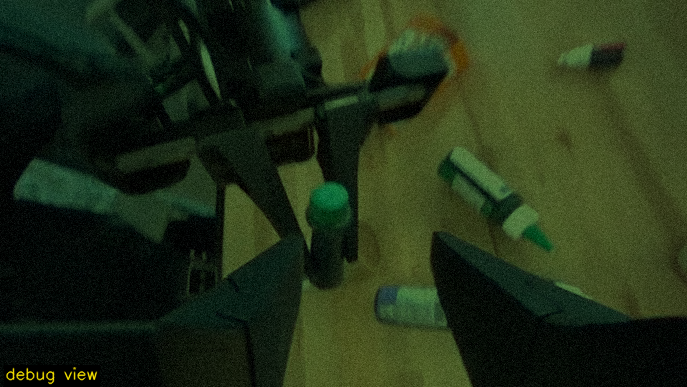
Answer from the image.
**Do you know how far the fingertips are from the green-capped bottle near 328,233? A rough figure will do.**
4 centimetres

